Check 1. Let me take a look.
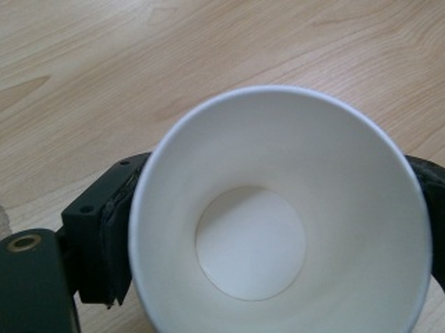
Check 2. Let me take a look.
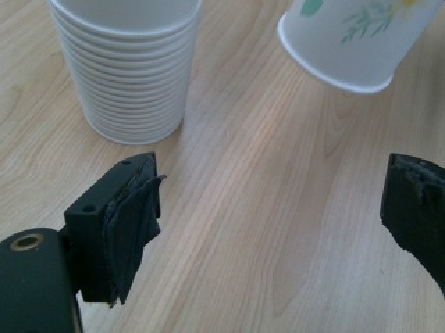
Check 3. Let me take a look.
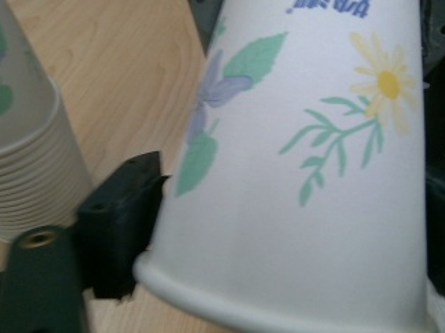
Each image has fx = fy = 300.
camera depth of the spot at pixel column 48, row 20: 37.4 cm.
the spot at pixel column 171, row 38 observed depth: 38.8 cm.
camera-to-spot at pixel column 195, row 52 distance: 37.6 cm.
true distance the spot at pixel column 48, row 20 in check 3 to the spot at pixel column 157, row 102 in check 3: 19.1 cm.
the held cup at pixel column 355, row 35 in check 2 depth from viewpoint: 13.0 cm.
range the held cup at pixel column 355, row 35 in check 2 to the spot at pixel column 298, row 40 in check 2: 2.8 cm.
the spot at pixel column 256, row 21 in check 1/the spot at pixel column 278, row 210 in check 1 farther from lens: The spot at pixel column 256, row 21 in check 1.
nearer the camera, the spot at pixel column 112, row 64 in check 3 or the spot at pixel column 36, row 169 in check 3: The spot at pixel column 36, row 169 in check 3.
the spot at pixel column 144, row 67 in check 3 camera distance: 34.5 cm.
